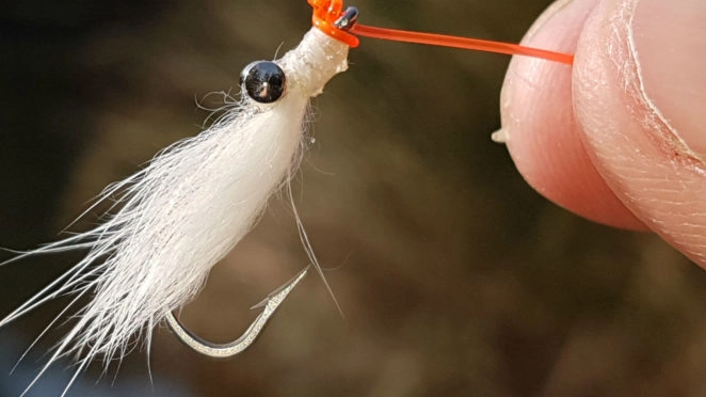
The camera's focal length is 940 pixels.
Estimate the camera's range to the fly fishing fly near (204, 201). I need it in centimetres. It's about 7cm away.
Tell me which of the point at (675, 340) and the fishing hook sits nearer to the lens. Should be the fishing hook.
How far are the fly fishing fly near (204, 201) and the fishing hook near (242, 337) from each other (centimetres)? Around 1cm, point to point.
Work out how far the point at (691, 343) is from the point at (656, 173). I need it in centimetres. ~5cm
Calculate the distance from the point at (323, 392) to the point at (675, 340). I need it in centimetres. About 4cm apart.
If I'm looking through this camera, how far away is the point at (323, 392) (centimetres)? 11cm, roughly.
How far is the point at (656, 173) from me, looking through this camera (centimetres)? 6cm or so.
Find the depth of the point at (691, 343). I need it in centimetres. It's about 11cm away.
